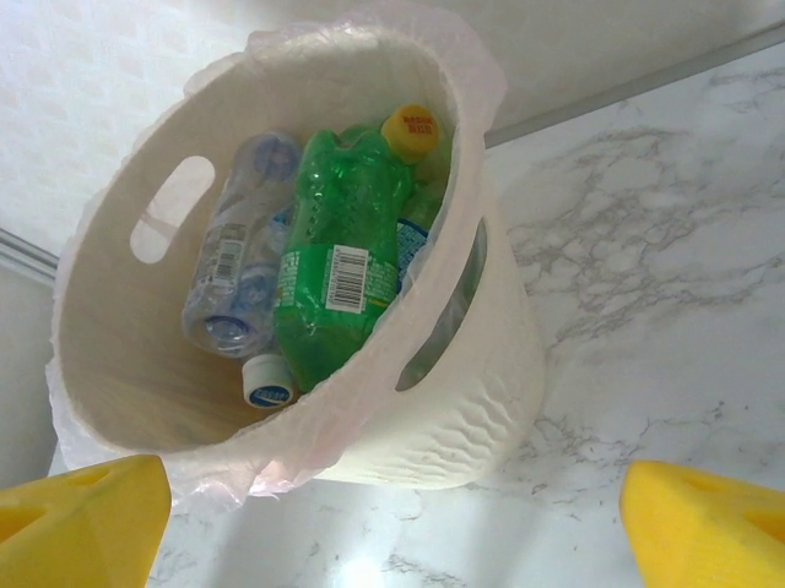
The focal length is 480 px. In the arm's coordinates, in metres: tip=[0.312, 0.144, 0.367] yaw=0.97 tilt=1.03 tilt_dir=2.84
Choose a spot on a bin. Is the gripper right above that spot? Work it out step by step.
Bin: at (466, 404)
Where the gripper would land: (599, 558)
Offset right in the image ~ -0.039 m
Offset up in the image ~ 0.071 m
Image right, in the arm's axes = (cos(yaw), sin(yaw)) = (cos(0.97), sin(0.97)) = (0.565, 0.825)
Image up, in the arm's axes = (-sin(yaw), cos(yaw)) = (-0.825, 0.565)
Move = offset right * image right + offset up * image up = -0.039 * (0.565, 0.825) + 0.071 * (-0.825, 0.565) = (-0.081, 0.008) m
New position = tip + move = (0.312, 0.144) + (-0.081, 0.008) = (0.231, 0.152) m
Length of the move = sqrt((-0.081)**2 + 0.008**2) = 0.081 m
Lined up (within 0.02 m)? 0.081 >= 0.02, so no
